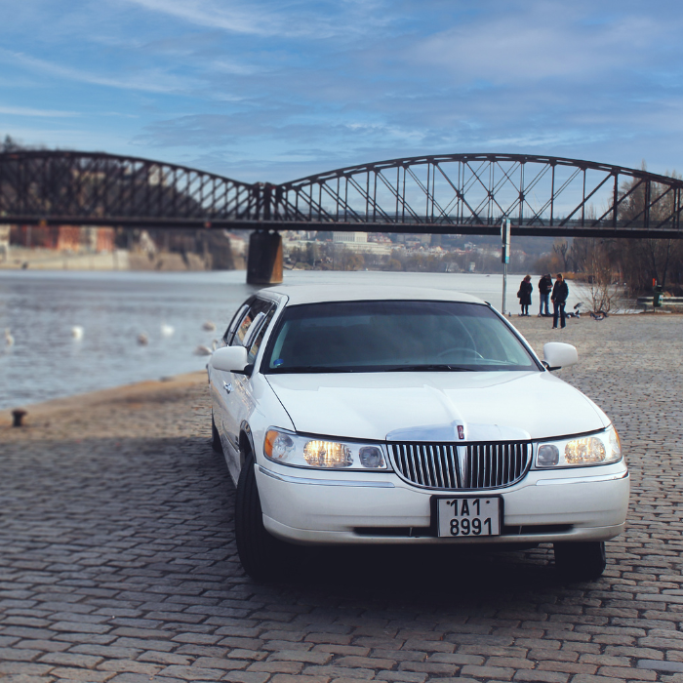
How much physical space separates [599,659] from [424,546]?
0.92 meters

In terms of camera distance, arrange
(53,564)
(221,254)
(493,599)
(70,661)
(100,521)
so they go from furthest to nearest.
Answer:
(221,254), (100,521), (53,564), (493,599), (70,661)

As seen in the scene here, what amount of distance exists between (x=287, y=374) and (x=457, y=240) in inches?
766

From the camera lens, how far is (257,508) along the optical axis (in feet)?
14.7

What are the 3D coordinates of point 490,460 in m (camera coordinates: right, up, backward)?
(0.72, -0.57, -4.11)

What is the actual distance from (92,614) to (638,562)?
311 centimetres

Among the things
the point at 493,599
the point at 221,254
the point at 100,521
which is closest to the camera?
the point at 493,599

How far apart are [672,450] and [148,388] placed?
9504 mm

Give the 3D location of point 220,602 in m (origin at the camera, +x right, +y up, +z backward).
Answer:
(-0.62, -1.35, -4.41)

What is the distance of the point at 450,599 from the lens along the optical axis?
174 inches

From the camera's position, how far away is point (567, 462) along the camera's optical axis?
4242 mm

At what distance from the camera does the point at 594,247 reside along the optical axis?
4962cm

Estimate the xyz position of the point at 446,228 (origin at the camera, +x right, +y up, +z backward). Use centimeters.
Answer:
(892, 958, -7256)

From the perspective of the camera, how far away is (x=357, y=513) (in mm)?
4043

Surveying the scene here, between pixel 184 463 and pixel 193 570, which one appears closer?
pixel 193 570

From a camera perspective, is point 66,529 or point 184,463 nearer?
point 66,529

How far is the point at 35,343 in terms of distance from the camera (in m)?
37.8

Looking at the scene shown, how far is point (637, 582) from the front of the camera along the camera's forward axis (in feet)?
15.4

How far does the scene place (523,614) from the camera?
4.23m

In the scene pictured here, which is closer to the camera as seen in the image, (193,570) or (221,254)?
(193,570)

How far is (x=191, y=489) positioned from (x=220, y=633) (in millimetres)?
3159

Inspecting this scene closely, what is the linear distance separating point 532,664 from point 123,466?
566 cm

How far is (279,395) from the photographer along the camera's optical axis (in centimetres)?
471
